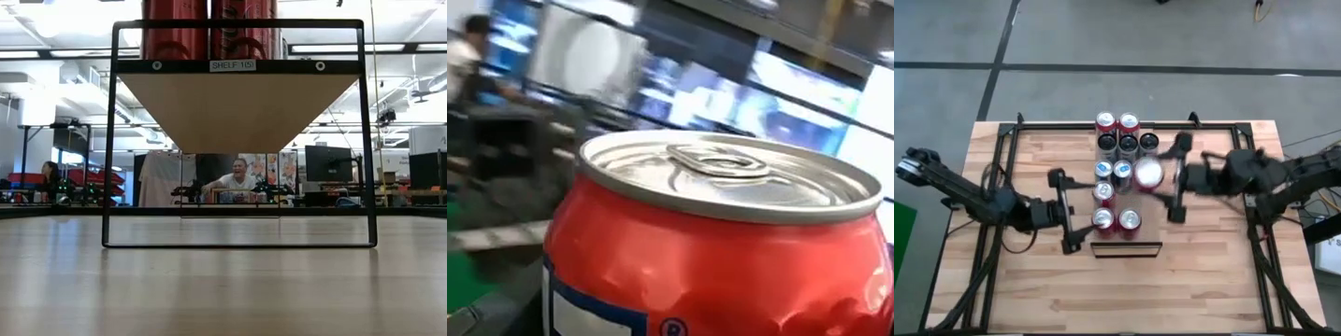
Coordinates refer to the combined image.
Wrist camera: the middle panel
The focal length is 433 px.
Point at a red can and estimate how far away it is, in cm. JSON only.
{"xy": [711, 300], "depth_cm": 5.8}
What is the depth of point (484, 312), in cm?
7.2
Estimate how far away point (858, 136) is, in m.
4.075
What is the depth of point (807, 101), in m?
4.030
